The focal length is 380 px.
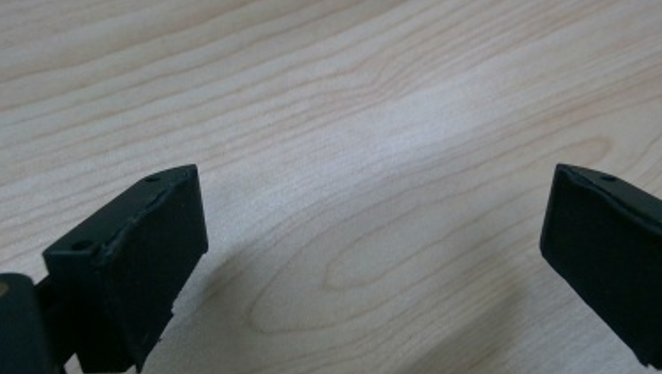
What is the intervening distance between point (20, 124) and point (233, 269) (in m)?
0.09

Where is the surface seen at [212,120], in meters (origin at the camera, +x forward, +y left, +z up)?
(0.129, 0.039, 0.022)

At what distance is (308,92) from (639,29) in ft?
0.46

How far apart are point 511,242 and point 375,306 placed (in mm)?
44

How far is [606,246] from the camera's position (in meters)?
0.07

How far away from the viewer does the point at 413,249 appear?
108mm

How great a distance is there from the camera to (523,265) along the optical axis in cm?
10.6

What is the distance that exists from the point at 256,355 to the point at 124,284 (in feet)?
0.14

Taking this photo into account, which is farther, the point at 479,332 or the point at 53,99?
the point at 53,99

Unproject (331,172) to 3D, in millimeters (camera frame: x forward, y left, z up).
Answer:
(120, 0, 5)

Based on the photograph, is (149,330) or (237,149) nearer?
(149,330)

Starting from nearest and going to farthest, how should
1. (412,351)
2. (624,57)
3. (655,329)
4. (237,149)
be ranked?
(655,329)
(412,351)
(237,149)
(624,57)

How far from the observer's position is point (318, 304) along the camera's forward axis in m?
0.10

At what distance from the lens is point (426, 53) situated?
0.14m

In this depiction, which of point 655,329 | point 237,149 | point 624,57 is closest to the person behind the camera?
point 655,329

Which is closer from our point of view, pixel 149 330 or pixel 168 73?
pixel 149 330

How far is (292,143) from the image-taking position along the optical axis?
12.5 centimetres

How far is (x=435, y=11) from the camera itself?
0.507 feet

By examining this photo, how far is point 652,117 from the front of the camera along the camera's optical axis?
0.13 m

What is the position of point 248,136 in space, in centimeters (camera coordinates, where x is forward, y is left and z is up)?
(12.6, 2.7, 1.6)

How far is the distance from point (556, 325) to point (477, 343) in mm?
22

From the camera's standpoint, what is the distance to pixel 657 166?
0.398 feet

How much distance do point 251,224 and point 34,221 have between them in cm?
6.2
